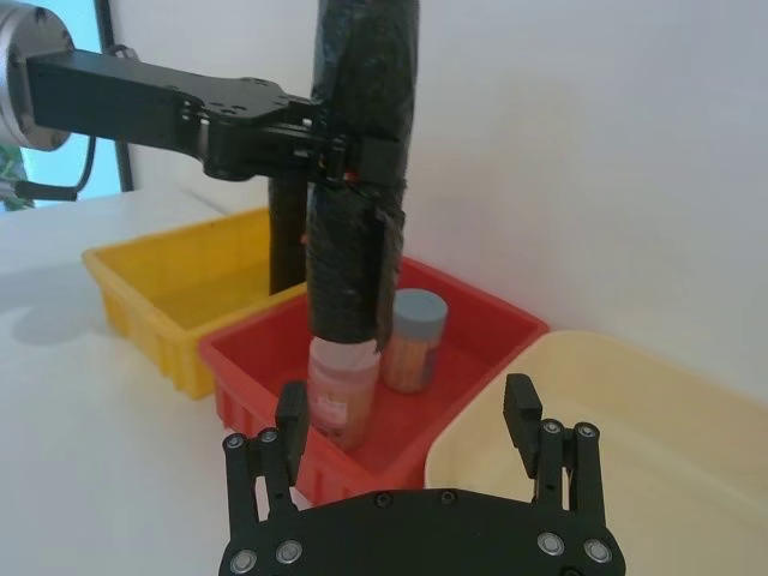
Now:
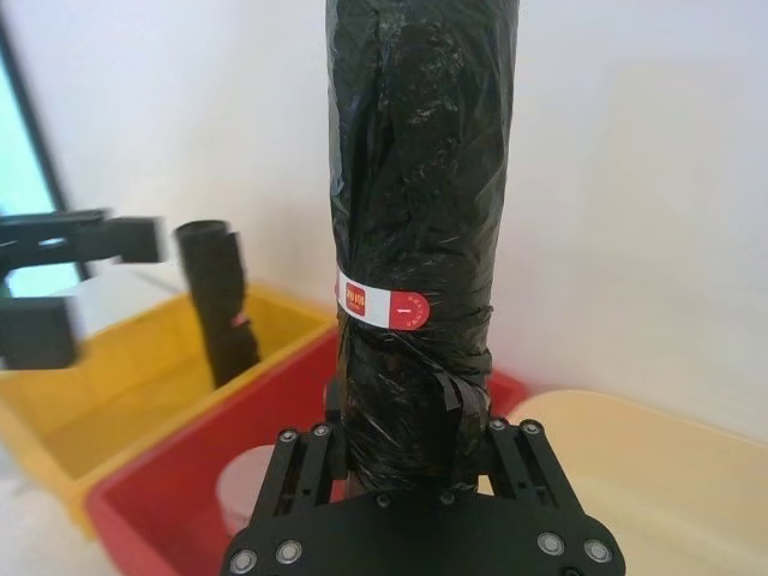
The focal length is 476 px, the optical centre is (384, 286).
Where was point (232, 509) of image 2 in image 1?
[324, 364]
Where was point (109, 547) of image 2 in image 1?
[224, 378]
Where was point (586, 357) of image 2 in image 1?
[601, 306]
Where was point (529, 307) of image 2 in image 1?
[562, 260]
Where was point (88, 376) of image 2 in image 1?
[165, 265]
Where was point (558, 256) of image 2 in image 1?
[595, 220]
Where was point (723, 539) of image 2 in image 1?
[681, 459]
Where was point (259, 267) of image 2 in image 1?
hidden
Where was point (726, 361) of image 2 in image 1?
[713, 319]
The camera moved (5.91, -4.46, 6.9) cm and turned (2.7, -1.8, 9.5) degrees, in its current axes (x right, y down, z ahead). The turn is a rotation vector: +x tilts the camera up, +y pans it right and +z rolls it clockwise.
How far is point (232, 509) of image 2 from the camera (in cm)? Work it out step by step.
In image 1: (324, 364)
Lens distortion: small
Without the rotation = (324, 364) rotated by (-2.7, 1.8, -9.5) degrees = (354, 395)
Parallax in x = 354 − 232 = 122 px
Pixels from centre = 354 − 384 = -30 px
Depth = (focal length × move right − pixels from centre × move ahead) ÷ parallax = (476 × 5.91 − (-30) × 6.9) ÷ 122 = (2813.16 − (-207)) ÷ 122 = 3020.16 ÷ 122 = 24.8 cm
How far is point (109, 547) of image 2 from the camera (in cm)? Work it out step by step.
In image 1: (224, 378)
Lens distortion: small
Without the rotation = (224, 378) rotated by (-2.7, 1.8, -9.5) degrees = (258, 425)
Parallax in x = 258 − 109 = 149 px
Pixels from centre = 258 − 384 = -126 px
Depth = (focal length × move right − pixels from centre × move ahead) ÷ parallax = (476 × 5.91 − (-126) × 6.9) ÷ 149 = (2813.16 − (-869.4)) ÷ 149 = 3682.56 ÷ 149 = 24.7 cm
